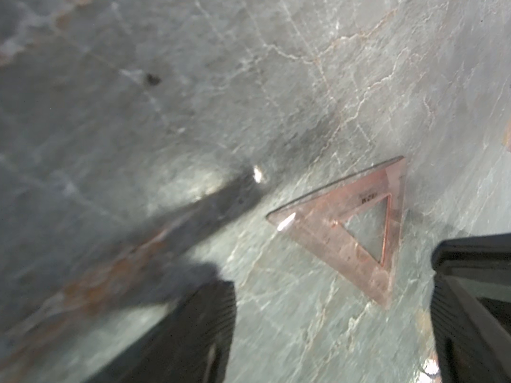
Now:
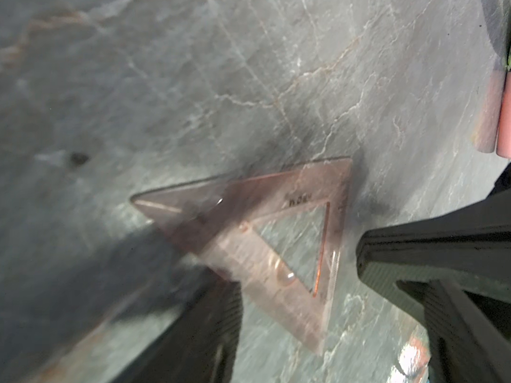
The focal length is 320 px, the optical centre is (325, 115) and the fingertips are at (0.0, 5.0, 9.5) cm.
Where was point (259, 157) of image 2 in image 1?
[299, 109]
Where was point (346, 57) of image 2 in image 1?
[381, 28]
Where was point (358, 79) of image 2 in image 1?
[391, 52]
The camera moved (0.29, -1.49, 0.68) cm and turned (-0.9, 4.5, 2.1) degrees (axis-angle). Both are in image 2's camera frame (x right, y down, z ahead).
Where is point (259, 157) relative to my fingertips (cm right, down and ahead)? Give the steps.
Match in image 1: (299, 109)
Lens distortion: small
Without the rotation = (299, 109) rotated by (0.9, -4.5, -2.1) degrees = (273, 105)
Parallax in y = 105 - 157 = -52 px
Pixels from centre = 105 - 115 = -10 px
Depth = (focal length · move down - pixels from centre · move ahead) / parallax = (320 · (-1.49) - (-10) · 0.68) / (-52) = (-476.8 - (-6.8)) / (-52) = -470 / (-52) = 9.0 cm
Right of the camera = (x - centre x) · depth / focal length = (259 - 325) · 9.0 / 320 = -1.9 cm
Down from the camera = (y - centre y) · depth / focal length = (157 - 115) · 9.0 / 320 = 1.2 cm
Offset = (right, down, depth) - fingertips = (-1.9, 1.2, 9.0) - (0.0, 5.0, 9.5) = (-1.9, -3.8, -0.5) cm
Would closing now pinch that exact spot? no
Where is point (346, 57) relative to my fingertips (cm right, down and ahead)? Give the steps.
Match in image 1: (381, 28)
Lens distortion: small
Without the rotation = (381, 28) rotated by (0.9, -4.5, -2.1) degrees = (352, 22)
Parallax in y = 22 - 57 = -35 px
Pixels from centre = 22 - 115 = -93 px
Depth = (focal length · move down - pixels from centre · move ahead) / parallax = (320 · (-1.49) - (-93) · 0.68) / (-35) = (-476.8 - (-63.24)) / (-35) = -413.56 / (-35) = 11.8 cm
Right of the camera = (x - centre x) · depth / focal length = (346 - 325) · 11.8 / 320 = 0.8 cm
Down from the camera = (y - centre y) · depth / focal length = (57 - 115) · 11.8 / 320 = -2.1 cm
Offset = (right, down, depth) - fingertips = (0.8, -2.1, 11.8) - (0.0, 5.0, 9.5) = (0.8, -7.1, 2.3) cm
Would closing now pinch that exact spot? no
